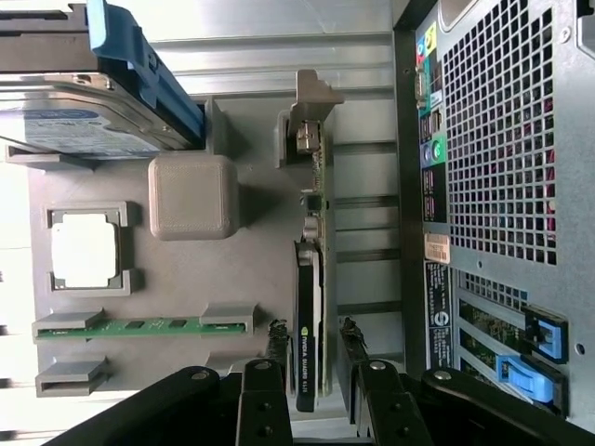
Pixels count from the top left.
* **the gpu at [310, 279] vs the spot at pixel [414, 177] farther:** The spot at pixel [414, 177].
